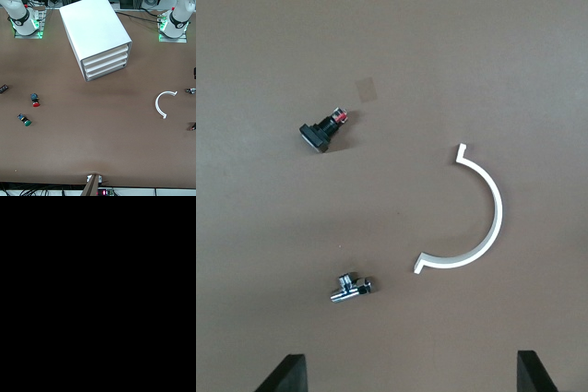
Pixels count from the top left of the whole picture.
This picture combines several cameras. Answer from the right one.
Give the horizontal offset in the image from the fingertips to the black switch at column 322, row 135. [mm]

left by 137 mm

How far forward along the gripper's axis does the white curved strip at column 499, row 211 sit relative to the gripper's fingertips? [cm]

approx. 34.6 cm

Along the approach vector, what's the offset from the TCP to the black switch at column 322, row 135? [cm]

approx. 31.2 cm

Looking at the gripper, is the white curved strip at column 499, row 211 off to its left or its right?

right

